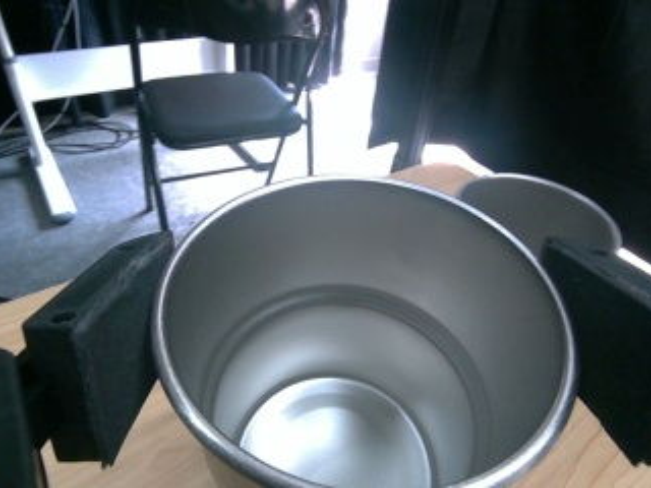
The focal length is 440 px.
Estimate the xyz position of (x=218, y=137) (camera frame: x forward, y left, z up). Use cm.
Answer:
(104.1, 25.4, 25.4)

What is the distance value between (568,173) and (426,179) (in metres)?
0.93

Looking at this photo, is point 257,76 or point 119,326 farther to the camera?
point 257,76

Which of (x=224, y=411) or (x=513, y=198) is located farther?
(x=513, y=198)

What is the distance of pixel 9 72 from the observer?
4.434ft

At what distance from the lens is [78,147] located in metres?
1.74

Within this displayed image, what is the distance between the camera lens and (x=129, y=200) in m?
1.50

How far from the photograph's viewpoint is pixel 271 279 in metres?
0.11

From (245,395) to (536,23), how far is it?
1486mm

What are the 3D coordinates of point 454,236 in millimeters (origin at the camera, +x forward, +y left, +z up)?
(98, -28, 2)

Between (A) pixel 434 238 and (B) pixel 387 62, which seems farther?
(B) pixel 387 62

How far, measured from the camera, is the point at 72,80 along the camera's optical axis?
1.52 metres

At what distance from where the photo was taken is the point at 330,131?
81.96 inches

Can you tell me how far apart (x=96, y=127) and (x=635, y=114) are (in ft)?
6.34

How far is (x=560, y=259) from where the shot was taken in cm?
8.9

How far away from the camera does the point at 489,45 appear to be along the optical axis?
141.3 cm

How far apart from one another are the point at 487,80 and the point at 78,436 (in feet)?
5.29

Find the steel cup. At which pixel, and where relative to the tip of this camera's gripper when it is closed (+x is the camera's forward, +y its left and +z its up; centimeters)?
(359, 336), offset (1.4, -0.3, -1.9)
